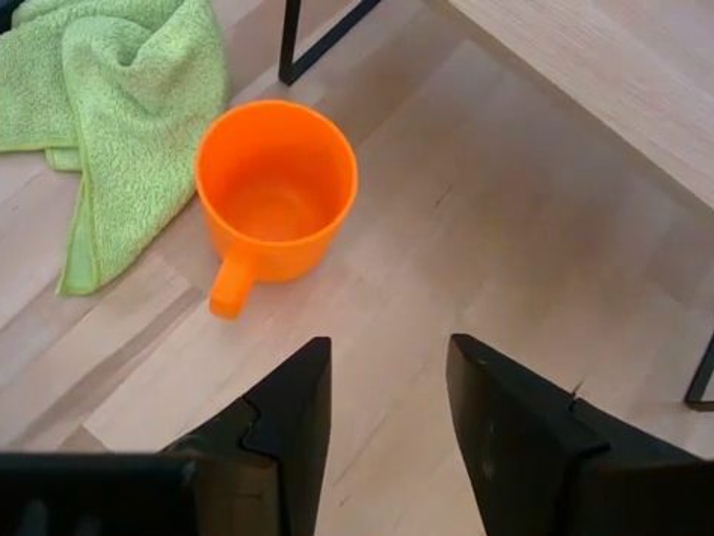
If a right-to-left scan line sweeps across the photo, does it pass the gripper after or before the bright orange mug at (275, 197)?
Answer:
Before
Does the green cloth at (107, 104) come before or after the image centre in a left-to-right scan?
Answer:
Before
